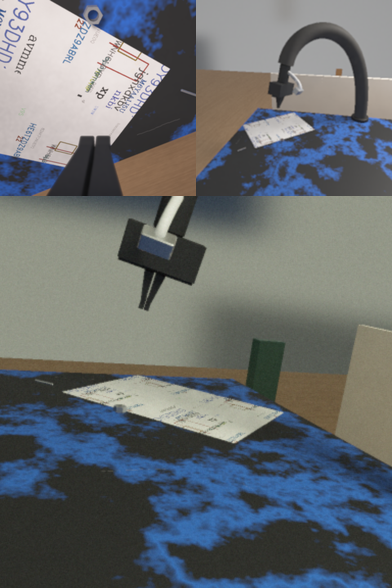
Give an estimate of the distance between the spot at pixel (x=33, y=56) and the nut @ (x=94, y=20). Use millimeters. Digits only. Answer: 74
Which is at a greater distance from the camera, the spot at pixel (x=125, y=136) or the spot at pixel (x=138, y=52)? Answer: spot at pixel (x=125, y=136)
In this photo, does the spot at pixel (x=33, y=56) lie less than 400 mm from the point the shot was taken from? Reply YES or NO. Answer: YES
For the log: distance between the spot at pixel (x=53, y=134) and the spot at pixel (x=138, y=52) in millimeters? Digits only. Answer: 157
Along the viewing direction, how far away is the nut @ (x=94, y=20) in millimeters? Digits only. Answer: 216
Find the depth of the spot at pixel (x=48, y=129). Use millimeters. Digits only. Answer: 293
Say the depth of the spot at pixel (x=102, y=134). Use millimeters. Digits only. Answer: 314
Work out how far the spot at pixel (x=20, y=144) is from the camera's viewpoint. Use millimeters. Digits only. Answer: 301
